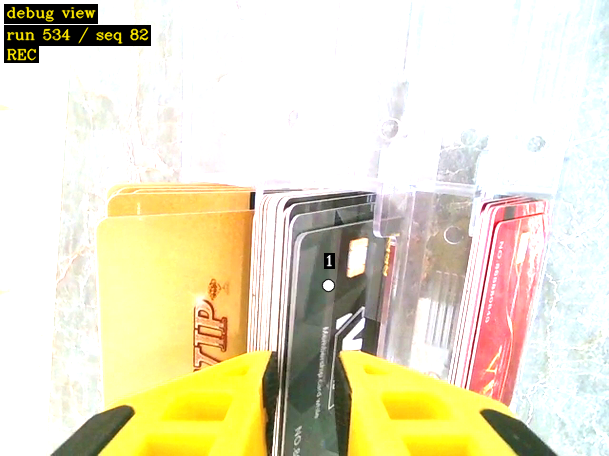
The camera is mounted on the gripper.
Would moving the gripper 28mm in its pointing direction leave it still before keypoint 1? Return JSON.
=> {"result": false}
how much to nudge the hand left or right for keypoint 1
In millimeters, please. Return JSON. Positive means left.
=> {"left_mm": -6}
